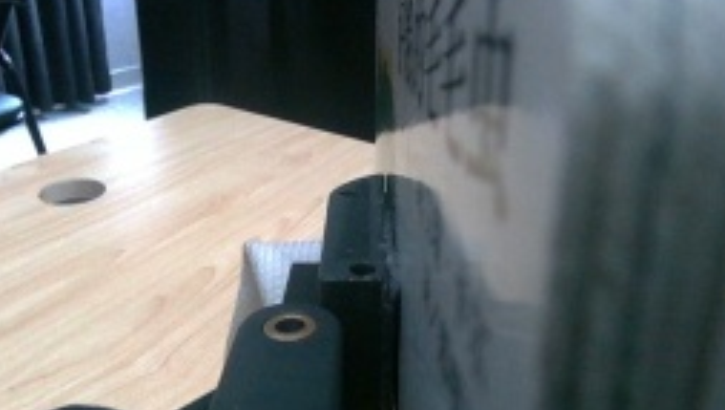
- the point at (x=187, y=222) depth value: 18 inches
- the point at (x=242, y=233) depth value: 18 inches
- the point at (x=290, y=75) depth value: 65 inches
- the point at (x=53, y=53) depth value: 89 inches
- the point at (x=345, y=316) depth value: 4 inches
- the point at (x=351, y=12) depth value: 58 inches
